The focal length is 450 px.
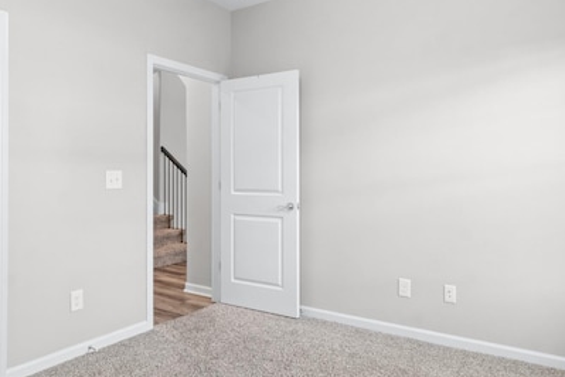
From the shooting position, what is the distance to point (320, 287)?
3695mm

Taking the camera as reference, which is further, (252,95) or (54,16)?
(252,95)

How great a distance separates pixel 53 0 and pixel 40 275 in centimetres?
167

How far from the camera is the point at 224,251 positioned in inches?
160

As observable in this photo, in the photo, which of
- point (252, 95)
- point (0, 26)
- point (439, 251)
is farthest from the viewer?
point (252, 95)

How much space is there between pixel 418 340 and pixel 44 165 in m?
2.75

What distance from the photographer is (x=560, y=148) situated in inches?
108

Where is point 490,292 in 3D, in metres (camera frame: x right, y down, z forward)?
(1.36, 0.68, 2.99)

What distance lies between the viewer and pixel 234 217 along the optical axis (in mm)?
3991

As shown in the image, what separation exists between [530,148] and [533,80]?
0.42 meters

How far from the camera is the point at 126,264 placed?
321cm

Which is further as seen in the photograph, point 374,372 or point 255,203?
point 255,203

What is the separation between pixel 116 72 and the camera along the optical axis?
10.1ft

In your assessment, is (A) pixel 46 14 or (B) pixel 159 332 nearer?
(A) pixel 46 14

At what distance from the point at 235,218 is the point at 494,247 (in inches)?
81.5

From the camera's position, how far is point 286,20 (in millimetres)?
3800

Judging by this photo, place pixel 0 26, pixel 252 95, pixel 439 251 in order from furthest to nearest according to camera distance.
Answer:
1. pixel 252 95
2. pixel 439 251
3. pixel 0 26

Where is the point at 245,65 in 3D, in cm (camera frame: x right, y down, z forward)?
(-34, -112, 407)

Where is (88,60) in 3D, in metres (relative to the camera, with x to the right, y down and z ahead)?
(-1.27, -0.84, 2.89)

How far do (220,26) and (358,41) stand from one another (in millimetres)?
1339

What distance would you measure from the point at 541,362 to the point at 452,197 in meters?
1.13

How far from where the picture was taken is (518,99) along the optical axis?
2843mm

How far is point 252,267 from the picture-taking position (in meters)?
3.90
